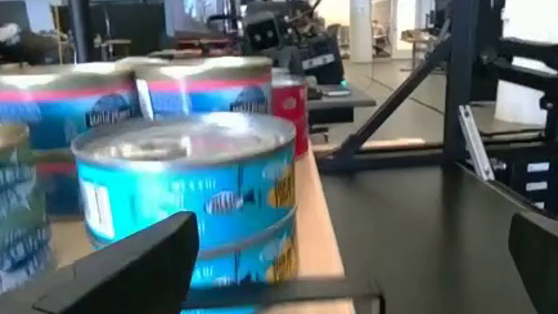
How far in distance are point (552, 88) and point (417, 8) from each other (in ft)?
12.75

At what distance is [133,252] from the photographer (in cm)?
8.2

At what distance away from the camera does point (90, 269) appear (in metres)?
0.07

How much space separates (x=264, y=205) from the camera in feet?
0.49

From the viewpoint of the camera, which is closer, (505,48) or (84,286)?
(84,286)

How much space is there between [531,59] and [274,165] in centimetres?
90.8

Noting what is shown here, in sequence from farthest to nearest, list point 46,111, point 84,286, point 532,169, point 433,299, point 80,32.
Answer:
point 80,32, point 532,169, point 433,299, point 46,111, point 84,286

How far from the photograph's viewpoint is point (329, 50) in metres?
0.59

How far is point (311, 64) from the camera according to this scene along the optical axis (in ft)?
1.96

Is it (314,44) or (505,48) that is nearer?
(314,44)

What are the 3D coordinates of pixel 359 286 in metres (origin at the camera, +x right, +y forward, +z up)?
(0.024, 0.120, -0.038)

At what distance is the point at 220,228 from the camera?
14.5 centimetres

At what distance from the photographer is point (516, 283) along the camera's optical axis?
397mm

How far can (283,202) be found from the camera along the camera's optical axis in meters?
0.16

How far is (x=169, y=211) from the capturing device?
0.14 metres

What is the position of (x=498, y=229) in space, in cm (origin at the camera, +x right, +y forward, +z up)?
(27.7, 50.0, -9.2)

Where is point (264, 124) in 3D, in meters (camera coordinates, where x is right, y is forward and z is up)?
(-0.006, 0.191, 0.015)

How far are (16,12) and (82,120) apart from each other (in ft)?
17.21

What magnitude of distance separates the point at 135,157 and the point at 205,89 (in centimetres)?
10.3

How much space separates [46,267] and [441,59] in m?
0.71

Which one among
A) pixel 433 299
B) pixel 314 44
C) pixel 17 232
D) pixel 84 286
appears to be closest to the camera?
pixel 84 286

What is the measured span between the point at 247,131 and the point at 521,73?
2.763 feet

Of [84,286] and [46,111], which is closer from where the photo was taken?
[84,286]
